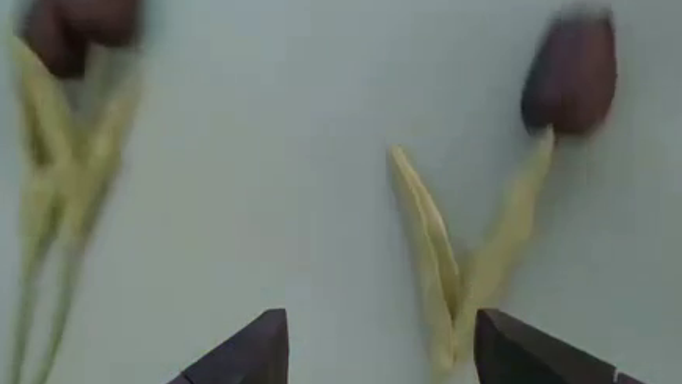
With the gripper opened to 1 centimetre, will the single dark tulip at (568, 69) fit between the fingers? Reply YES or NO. NO
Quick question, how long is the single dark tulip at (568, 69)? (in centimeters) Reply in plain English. Probably 4 centimetres.
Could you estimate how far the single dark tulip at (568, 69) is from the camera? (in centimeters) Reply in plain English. 18 centimetres or so.
